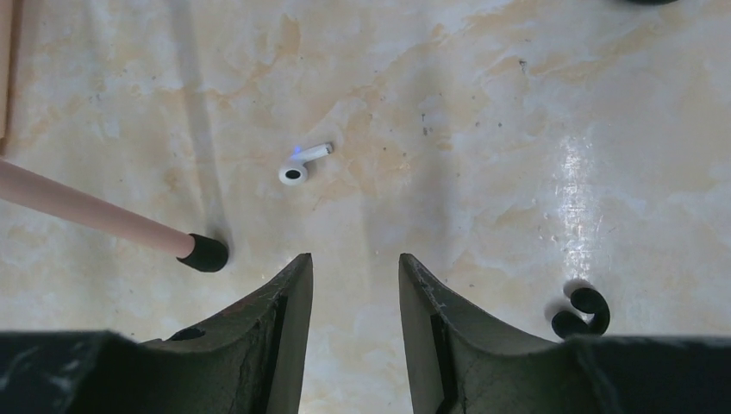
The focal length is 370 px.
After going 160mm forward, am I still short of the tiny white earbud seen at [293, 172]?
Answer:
No.
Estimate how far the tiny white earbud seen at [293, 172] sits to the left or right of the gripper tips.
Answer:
The TCP must translate sideways to align with the tiny white earbud seen at [293, 172], by 3.6cm left.
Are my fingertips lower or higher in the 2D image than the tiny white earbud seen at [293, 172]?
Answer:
The fingertips are lower in the 2D image.
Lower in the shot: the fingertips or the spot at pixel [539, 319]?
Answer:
The spot at pixel [539, 319] is lower in the shot.
